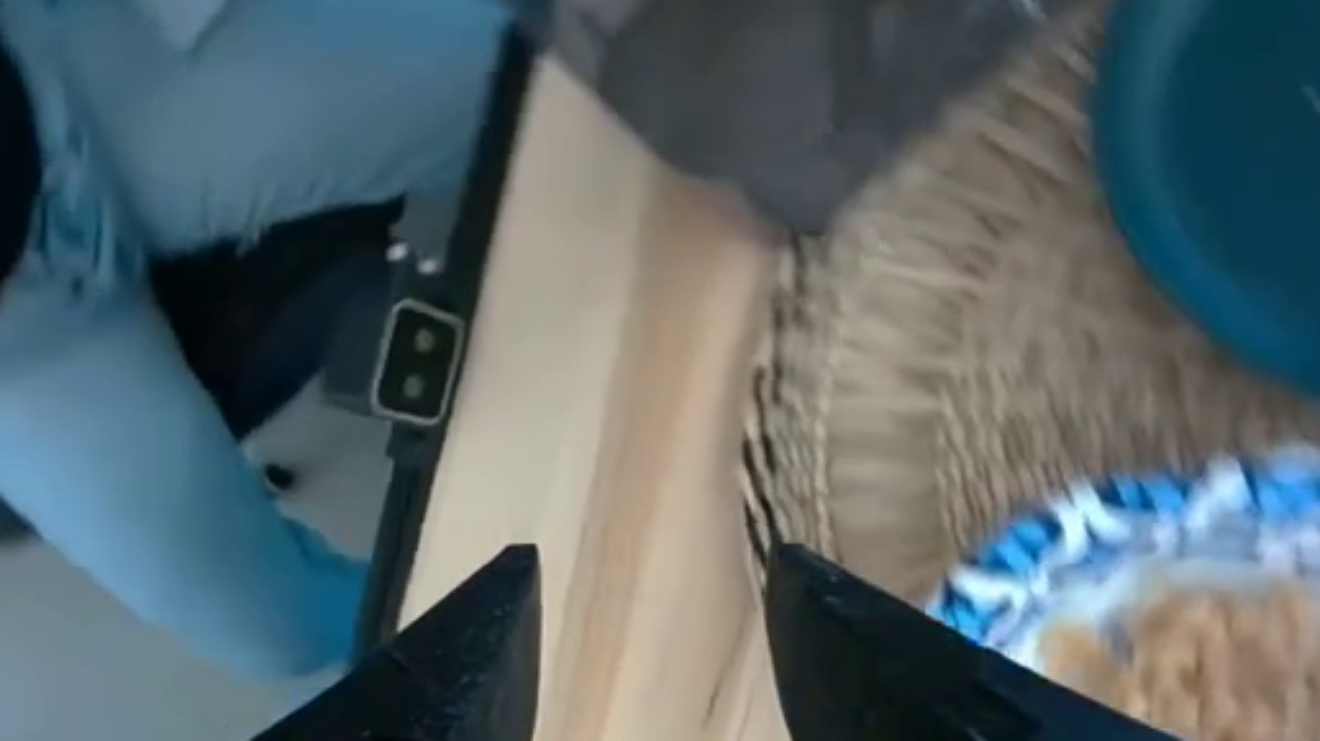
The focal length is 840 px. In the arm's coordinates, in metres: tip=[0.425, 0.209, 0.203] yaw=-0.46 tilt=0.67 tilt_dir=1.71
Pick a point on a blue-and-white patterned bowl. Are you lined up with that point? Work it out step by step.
Blue-and-white patterned bowl: at (1290, 514)
Where the gripper would land, going straight down: (857, 606)
Gap right in the image ≈ 0.110 m
Gap up in the image ≈ 0.022 m
Image right, in the arm's axes = (cos(yaw), sin(yaw)) = (cos(-0.46), sin(-0.46)) = (0.896, -0.444)
Image up, in the arm's axes = (-sin(yaw), cos(yaw)) = (0.444, 0.896)
Move = gap right × image right + gap up × image up = 0.110 × (0.896, -0.444) + 0.022 × (0.444, 0.896) = (0.108, -0.029) m
Goal = tip + move = (0.425, 0.209) + (0.108, -0.029) = (0.533, 0.180) m
Length of the move = √(0.108² + (-0.029)²) = 0.112 m
Lined up (within 0.02 m)? 0.112 ≥ 0.02, so no
